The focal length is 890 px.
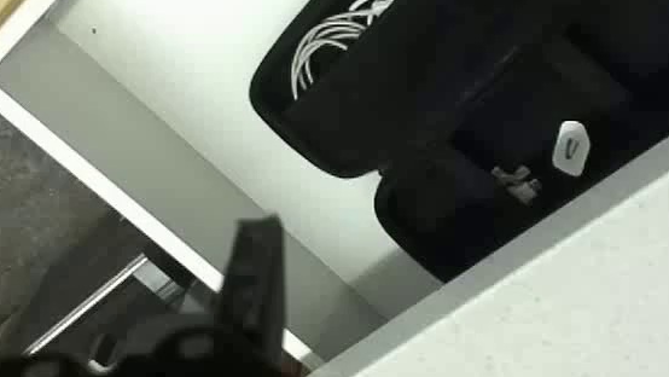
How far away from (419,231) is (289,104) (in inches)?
5.78

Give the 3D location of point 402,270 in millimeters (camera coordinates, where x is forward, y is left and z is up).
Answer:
(732, -56, -67)

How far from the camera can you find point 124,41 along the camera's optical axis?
2.104 ft

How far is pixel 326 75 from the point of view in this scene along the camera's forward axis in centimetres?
61.8

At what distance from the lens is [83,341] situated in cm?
129.6

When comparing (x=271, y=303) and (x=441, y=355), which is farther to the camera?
(x=441, y=355)

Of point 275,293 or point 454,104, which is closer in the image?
point 275,293

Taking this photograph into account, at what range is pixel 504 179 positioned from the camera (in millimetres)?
663

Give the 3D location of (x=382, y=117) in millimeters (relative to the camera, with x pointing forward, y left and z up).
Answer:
(627, -34, 51)

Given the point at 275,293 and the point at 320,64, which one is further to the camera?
the point at 320,64

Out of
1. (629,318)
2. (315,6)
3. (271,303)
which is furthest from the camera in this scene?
(315,6)

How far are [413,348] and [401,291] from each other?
0.679ft

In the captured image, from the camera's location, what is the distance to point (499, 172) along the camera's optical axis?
662mm

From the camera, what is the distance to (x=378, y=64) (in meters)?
0.607

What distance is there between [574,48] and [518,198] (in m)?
0.128

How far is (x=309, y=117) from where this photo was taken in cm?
63.6

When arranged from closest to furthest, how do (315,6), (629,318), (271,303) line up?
(271,303) → (629,318) → (315,6)

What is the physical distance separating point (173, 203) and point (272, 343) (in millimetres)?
508

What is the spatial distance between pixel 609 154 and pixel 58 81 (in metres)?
0.389

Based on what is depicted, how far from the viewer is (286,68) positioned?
2.083 ft

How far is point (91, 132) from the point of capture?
607 mm

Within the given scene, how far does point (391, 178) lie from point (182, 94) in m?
0.169

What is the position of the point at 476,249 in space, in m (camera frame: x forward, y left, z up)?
(0.692, -0.111, -0.047)
